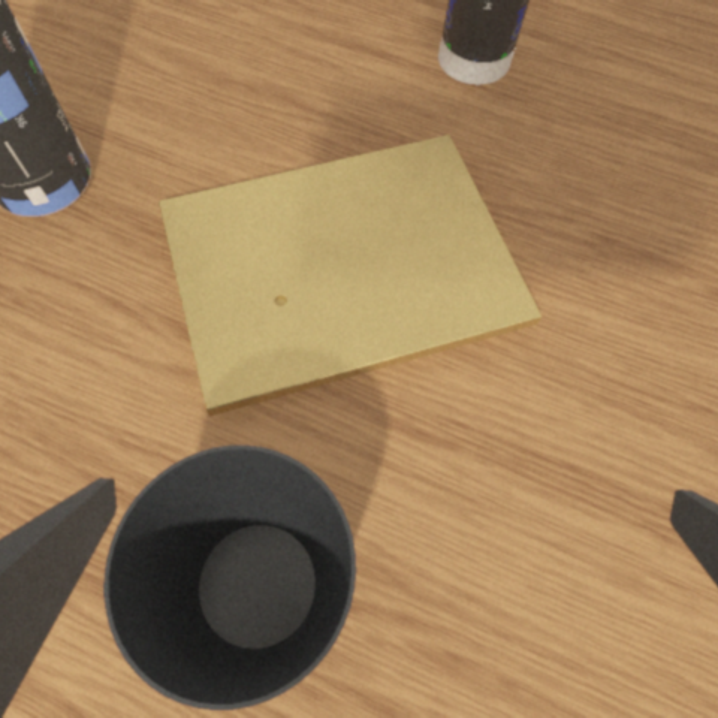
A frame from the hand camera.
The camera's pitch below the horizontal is 65°.
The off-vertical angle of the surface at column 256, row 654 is 21°.
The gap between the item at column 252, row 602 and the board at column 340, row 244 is 4.8 cm.
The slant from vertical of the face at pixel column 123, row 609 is 3°.
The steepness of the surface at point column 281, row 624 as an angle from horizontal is 0°.
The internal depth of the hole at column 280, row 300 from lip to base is 0.3 cm.
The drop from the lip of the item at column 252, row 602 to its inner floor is 6.8 cm.
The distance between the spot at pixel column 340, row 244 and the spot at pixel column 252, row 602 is 17.2 cm.
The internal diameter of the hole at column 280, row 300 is 0.6 cm.
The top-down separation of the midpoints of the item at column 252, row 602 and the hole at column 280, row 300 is 12.9 cm.
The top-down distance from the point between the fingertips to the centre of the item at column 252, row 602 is 4.2 cm.
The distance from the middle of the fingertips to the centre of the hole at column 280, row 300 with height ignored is 13.0 cm.
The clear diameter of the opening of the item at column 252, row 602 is 7.3 cm.
